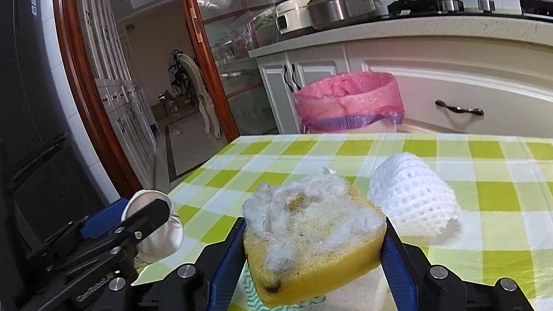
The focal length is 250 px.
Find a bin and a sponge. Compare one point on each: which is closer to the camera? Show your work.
Bin: at (347, 104), depth ≈ 48.1 cm
Sponge: at (310, 238), depth ≈ 10.1 cm
Depths: 10.1 < 48.1
Answer: sponge
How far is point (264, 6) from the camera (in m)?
1.412
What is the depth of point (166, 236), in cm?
16.5
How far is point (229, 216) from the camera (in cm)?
34.9
